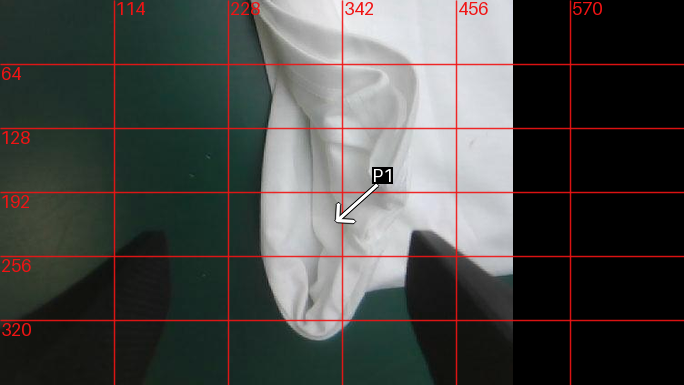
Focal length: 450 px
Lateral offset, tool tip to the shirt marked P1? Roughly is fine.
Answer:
right: 3 centimetres
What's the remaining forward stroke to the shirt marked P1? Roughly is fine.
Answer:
~11 centimetres
